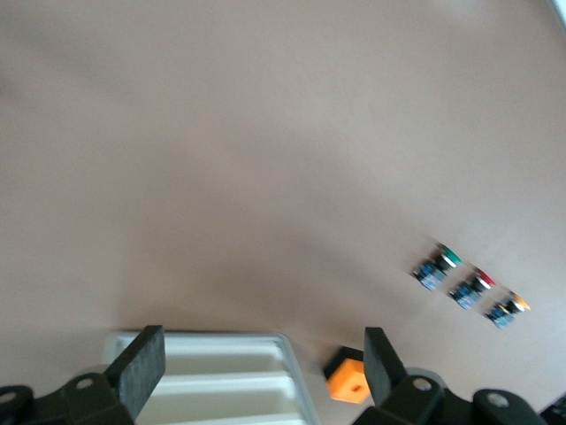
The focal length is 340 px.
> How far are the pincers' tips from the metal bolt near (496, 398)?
The metal bolt near (496, 398) is 0.099 m away.
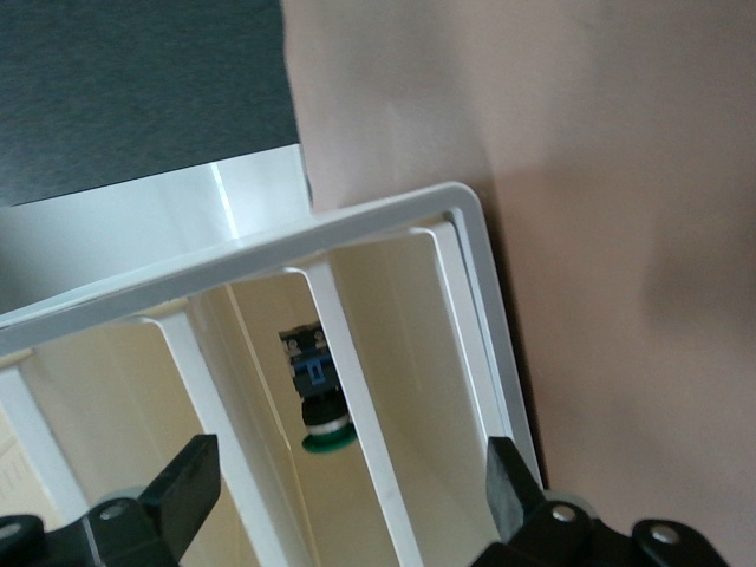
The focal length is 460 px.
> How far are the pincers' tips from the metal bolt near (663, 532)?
The metal bolt near (663, 532) is 0.099 m away.
